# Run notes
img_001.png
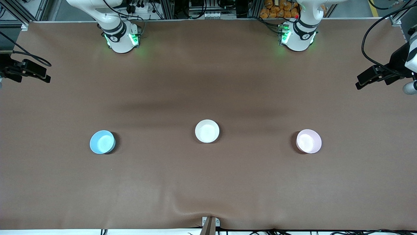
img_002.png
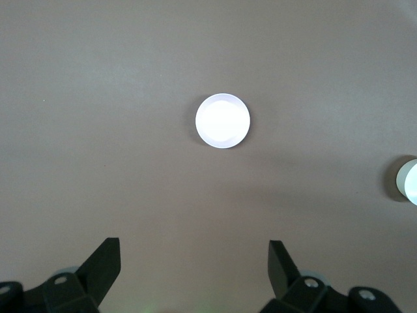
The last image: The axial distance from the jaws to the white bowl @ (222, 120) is 431 millimeters.
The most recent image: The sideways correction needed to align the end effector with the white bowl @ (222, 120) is 37 millimeters to the right.
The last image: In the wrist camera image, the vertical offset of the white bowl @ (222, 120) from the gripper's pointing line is 113 millimeters up.
